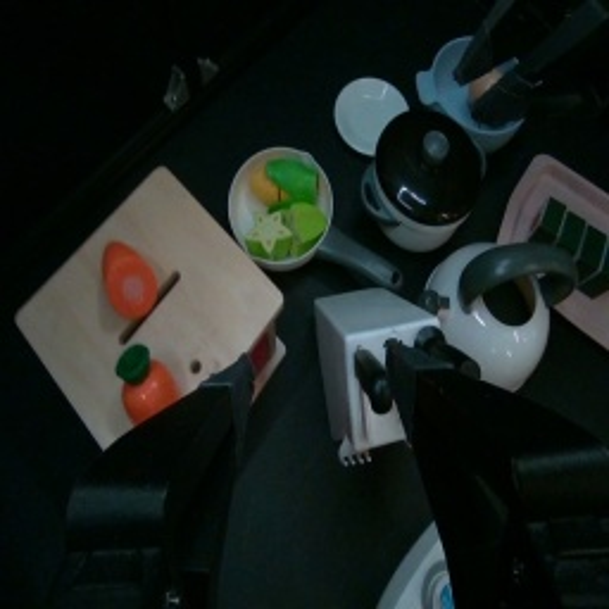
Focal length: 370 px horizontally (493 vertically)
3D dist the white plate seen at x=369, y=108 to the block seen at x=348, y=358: 30 centimeters
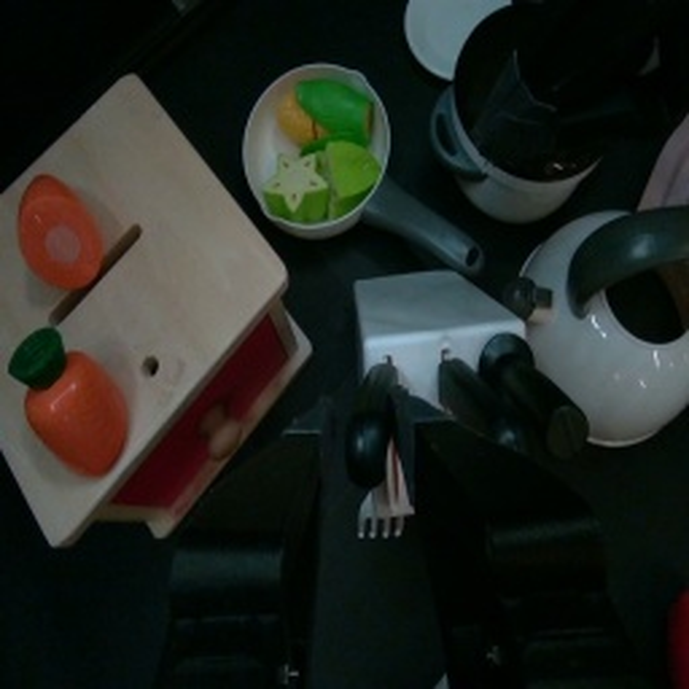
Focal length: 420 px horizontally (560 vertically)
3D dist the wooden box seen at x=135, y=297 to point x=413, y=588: 20 centimeters
